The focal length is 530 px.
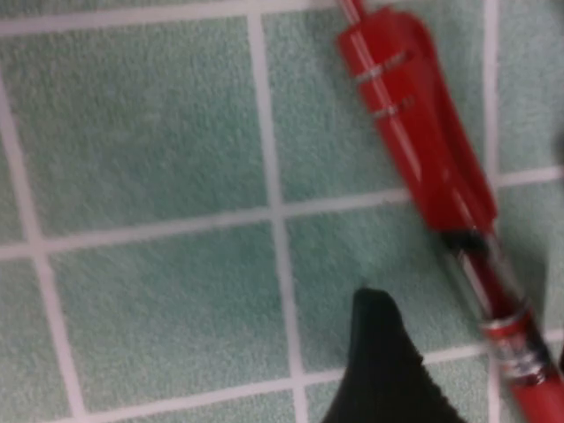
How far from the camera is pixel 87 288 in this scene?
108mm

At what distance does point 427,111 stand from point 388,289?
0.041 metres

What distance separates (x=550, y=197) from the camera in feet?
0.392

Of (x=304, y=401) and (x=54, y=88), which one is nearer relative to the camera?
(x=54, y=88)

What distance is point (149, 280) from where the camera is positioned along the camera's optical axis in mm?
110

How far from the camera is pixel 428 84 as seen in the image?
3.85 inches

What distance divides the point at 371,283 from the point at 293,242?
2.0cm

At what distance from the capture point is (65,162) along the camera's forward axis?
10.3cm

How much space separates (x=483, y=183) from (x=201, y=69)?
59 millimetres

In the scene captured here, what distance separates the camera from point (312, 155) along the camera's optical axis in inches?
4.37

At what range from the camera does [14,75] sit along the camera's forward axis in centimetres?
9.9

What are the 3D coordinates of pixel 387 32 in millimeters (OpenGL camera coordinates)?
(18, 31, -95)

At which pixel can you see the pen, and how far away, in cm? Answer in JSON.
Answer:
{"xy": [423, 149], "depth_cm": 10.0}

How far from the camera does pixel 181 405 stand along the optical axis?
0.117 meters

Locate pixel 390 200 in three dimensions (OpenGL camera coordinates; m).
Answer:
(0.023, 0.002, -0.115)

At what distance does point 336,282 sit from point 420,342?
0.025m
